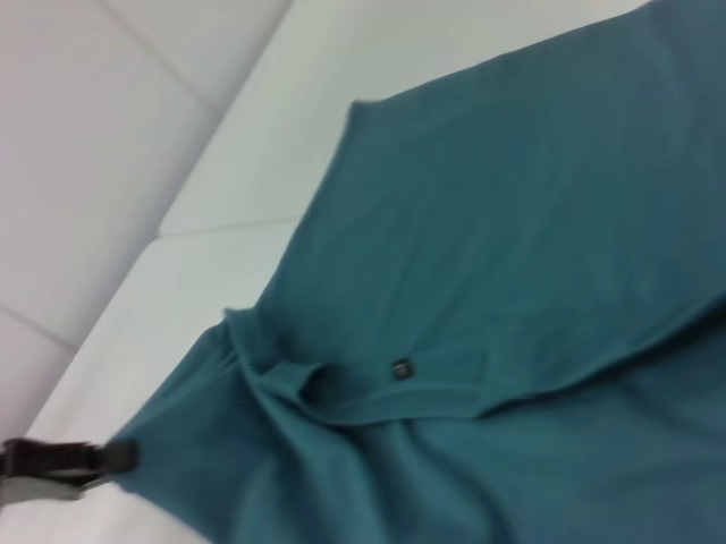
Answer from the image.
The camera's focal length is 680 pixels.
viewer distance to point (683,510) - 0.30m
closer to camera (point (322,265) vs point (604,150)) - point (604,150)
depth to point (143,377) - 0.71m
